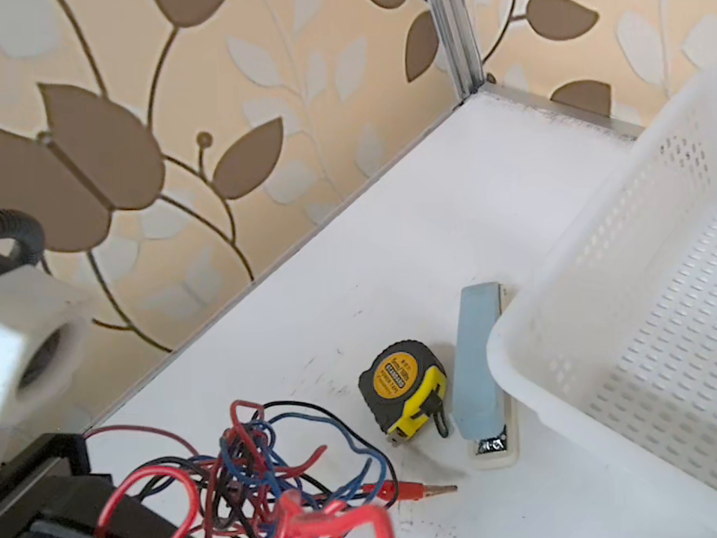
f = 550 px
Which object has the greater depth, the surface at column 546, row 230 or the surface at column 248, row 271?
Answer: surface at column 248, row 271
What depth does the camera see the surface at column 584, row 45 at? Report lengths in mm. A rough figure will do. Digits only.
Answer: 601
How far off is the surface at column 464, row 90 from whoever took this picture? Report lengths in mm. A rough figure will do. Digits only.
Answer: 804
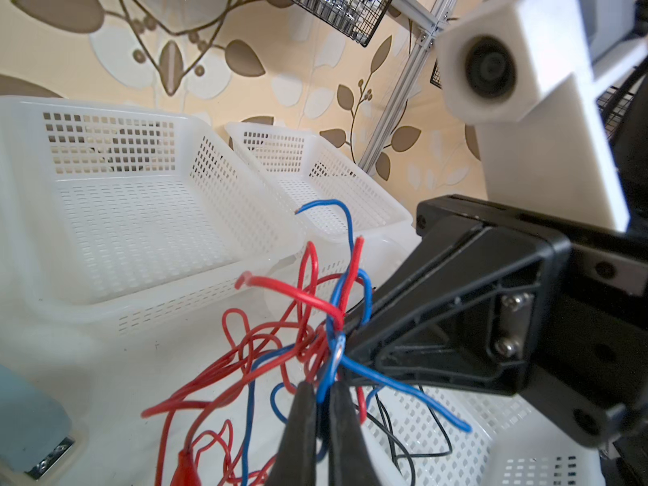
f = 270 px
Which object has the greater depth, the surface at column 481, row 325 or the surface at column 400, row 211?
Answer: surface at column 400, row 211
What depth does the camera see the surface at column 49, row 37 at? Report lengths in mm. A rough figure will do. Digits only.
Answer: 342
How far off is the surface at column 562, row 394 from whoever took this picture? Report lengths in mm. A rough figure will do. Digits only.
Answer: 100
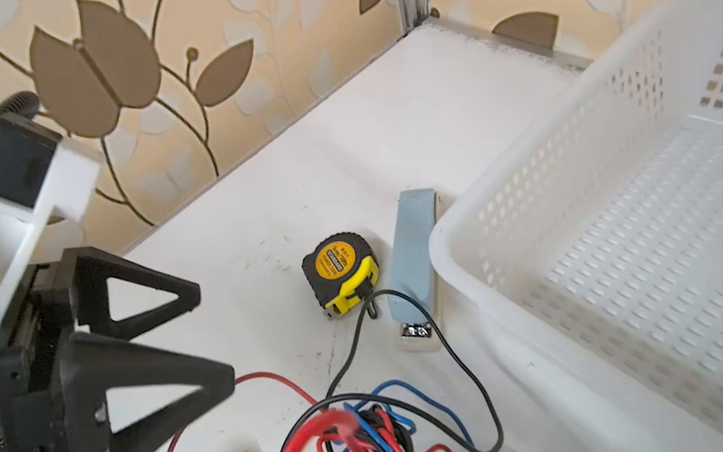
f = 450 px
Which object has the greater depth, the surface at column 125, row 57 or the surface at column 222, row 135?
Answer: surface at column 222, row 135
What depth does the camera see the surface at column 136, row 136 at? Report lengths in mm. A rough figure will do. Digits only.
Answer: 589
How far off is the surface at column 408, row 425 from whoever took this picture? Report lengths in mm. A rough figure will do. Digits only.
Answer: 360
